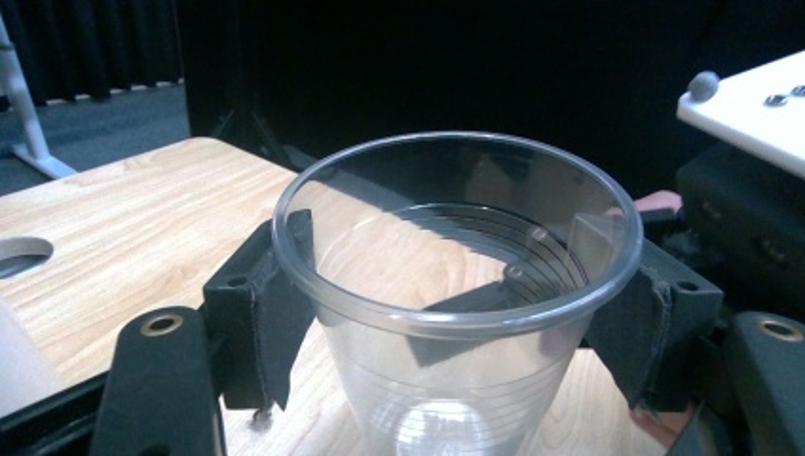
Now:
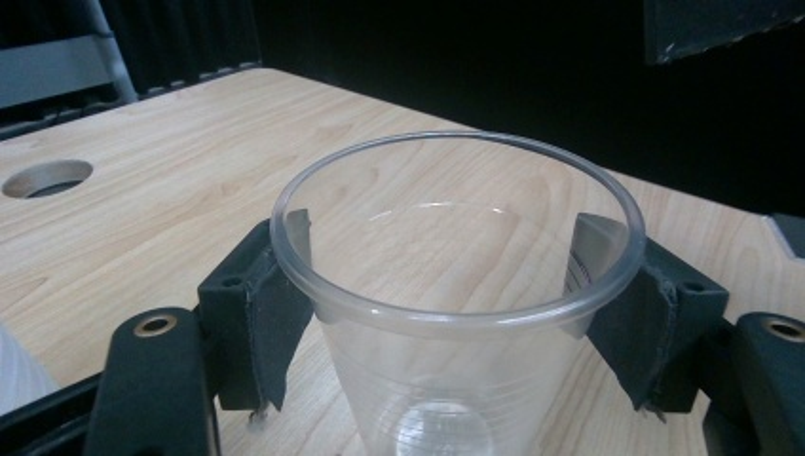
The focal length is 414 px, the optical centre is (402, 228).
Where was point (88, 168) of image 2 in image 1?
[46, 245]
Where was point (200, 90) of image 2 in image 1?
[147, 159]
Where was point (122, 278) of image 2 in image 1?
[103, 360]
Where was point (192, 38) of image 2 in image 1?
[105, 52]
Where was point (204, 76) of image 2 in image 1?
[115, 92]
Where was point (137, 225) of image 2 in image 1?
[109, 308]
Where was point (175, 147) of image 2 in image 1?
[132, 225]
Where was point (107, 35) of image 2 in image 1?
[5, 45]
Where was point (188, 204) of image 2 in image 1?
[153, 287]
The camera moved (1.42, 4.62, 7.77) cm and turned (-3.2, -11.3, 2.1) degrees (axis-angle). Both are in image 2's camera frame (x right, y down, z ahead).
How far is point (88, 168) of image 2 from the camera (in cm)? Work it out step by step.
Match in image 1: (46, 245)
Lens distortion: small
Without the rotation = (46, 245) rotated by (3.2, 11.3, -2.1) degrees = (169, 231)
Disparity in x = 169 − 88 = 81 px
Pixels from centre = 169 − 402 = -233 px
Depth = (focal length × move right − pixels from centre × move ahead) ÷ disparity = (414 × 1.42 − (-233) × 7.77) ÷ 81 = (587.88 − (-1810.41)) ÷ 81 = 2398.29 ÷ 81 = 29.6 cm
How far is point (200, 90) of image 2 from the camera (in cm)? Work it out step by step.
Match in image 1: (147, 159)
Lens distortion: small
Without the rotation = (147, 159) rotated by (3.2, 11.3, -2.1) degrees = (244, 150)
Disparity in y = 150 − 90 = 60 px
Pixels from centre = 150 − 228 = -78 px
Depth = (focal length × move down − pixels from centre × move ahead) ÷ disparity = (414 × 4.62 − (-78) × 7.77) ÷ 60 = (1912.68 − (-606.06)) ÷ 60 = 2518.74 ÷ 60 = 42.0 cm
